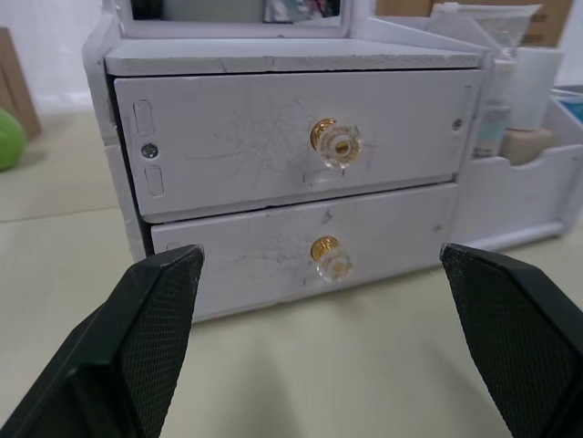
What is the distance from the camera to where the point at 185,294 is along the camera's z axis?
0.087m

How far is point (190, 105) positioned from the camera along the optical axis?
0.121 meters

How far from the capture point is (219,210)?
5.64 inches

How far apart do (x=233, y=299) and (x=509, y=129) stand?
194 mm

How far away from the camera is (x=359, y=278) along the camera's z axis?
18.7 cm

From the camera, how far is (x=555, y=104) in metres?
0.237

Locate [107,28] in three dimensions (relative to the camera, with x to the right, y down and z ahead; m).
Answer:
(-0.074, -0.077, 0.148)

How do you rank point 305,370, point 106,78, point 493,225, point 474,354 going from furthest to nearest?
point 493,225
point 305,370
point 106,78
point 474,354

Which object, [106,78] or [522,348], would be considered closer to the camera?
[522,348]

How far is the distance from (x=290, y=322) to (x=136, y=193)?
9.5cm

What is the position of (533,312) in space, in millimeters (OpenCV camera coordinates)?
(46, 18, 65)

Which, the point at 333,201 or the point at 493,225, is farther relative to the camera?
the point at 493,225

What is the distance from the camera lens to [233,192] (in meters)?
0.141

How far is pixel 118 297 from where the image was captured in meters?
0.067

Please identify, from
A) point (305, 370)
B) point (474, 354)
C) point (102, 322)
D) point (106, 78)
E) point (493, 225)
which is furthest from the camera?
point (493, 225)

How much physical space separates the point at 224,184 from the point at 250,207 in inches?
0.62

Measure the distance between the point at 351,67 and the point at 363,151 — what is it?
3.5 cm

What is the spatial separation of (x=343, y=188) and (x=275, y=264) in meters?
0.046

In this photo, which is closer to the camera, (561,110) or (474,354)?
(474,354)

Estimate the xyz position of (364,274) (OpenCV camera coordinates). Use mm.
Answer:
(40, 30, 187)

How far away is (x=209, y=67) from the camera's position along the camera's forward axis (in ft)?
0.396

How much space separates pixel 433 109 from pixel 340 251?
0.249ft

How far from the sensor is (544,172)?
0.718ft
